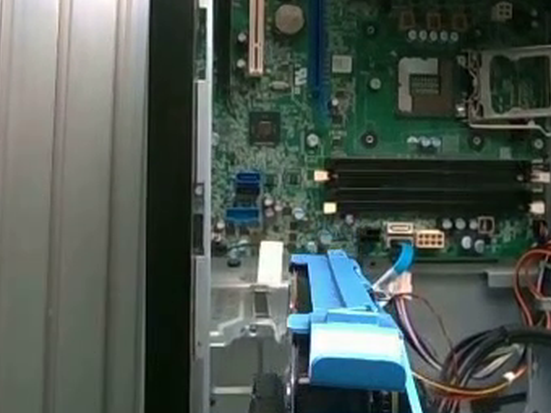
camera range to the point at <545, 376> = 40 cm
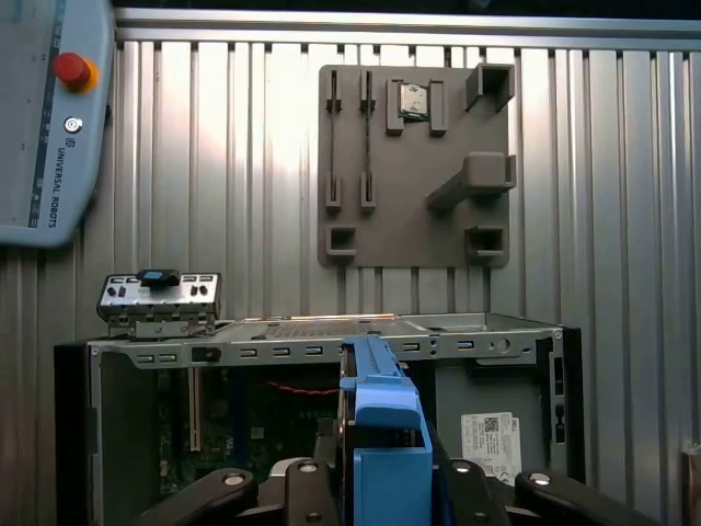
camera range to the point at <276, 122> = 47 cm
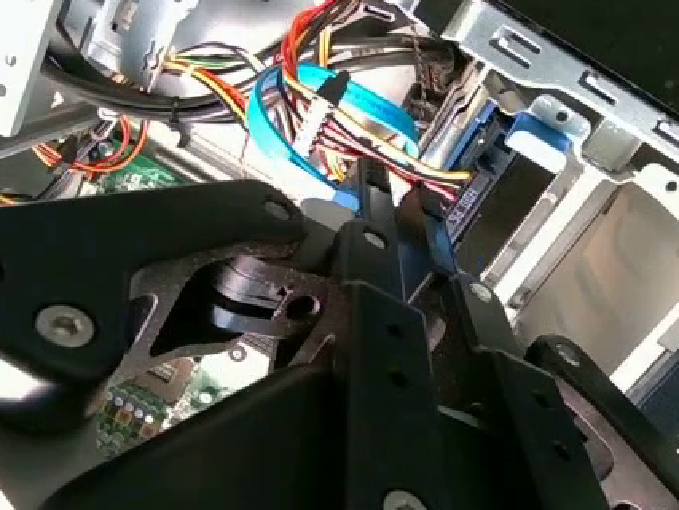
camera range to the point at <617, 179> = 17 cm
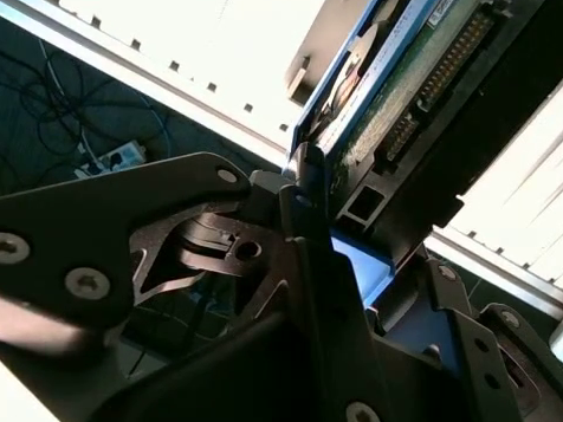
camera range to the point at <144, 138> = 142 cm
